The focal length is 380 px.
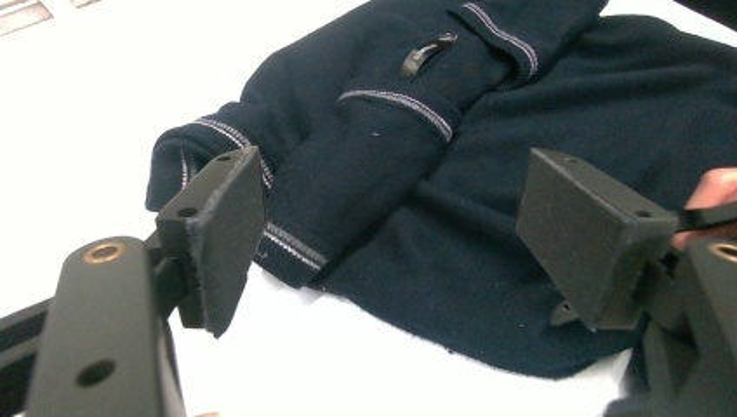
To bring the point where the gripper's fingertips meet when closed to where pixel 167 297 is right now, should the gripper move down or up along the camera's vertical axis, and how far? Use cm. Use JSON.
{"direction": "down", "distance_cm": 2.2}

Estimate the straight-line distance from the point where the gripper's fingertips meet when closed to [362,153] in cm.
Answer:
11.1

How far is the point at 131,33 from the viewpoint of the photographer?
1.078 feet

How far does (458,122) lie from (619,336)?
15.7 cm

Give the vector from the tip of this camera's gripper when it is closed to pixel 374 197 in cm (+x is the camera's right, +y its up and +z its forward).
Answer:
(-0.1, 0.2, 10.6)

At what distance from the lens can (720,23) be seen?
393mm

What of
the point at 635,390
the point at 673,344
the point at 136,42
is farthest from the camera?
the point at 136,42

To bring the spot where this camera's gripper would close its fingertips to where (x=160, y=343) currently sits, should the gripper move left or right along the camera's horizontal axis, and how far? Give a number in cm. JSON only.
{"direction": "left", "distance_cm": 3.5}

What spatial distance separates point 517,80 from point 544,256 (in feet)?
0.785

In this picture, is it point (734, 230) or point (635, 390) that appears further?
point (635, 390)

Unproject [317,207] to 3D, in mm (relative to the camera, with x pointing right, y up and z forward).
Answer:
(-27, 1, 196)

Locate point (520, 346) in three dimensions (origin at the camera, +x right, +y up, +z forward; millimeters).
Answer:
(82, -75, 204)

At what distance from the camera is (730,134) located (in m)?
0.282

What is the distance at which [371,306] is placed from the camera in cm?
20.6

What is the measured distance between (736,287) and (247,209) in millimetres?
101

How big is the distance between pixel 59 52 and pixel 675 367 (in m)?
0.424

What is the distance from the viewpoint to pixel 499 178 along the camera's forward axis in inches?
10.04

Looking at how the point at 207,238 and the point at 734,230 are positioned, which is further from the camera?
the point at 734,230

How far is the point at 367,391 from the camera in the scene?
0.626 feet

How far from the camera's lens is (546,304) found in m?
0.211

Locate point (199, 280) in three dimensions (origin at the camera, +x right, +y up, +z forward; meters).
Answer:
(-0.035, -0.015, 0.079)

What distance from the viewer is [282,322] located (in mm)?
203

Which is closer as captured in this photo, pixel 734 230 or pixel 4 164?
pixel 734 230

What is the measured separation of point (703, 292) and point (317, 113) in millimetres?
219

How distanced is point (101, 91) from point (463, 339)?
11.59 inches

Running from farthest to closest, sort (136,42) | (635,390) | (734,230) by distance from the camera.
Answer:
(136,42) > (635,390) > (734,230)

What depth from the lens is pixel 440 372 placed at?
0.655ft
